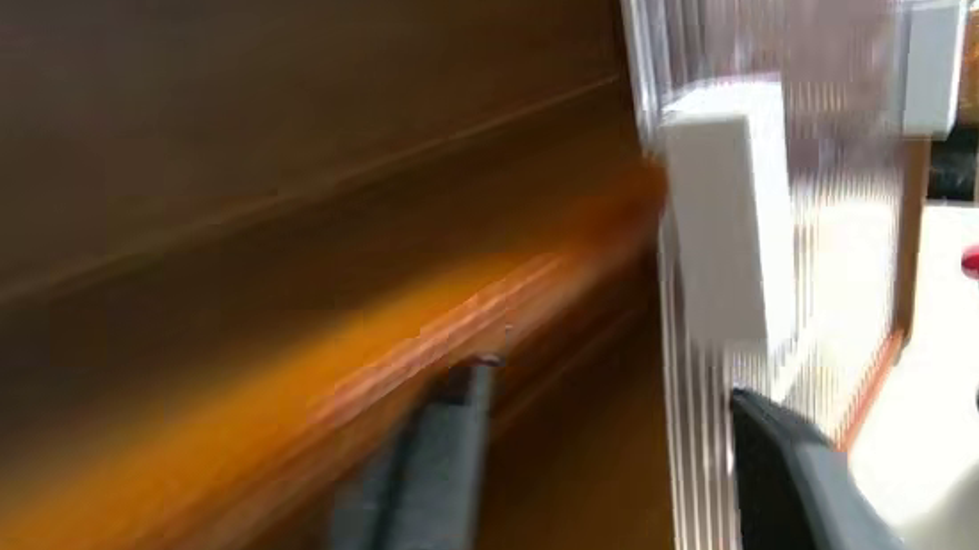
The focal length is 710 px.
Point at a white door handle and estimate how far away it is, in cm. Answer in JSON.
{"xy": [721, 212], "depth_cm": 13.4}
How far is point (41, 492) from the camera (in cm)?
8.4
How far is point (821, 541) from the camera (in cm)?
7.6
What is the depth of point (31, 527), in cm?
7.7
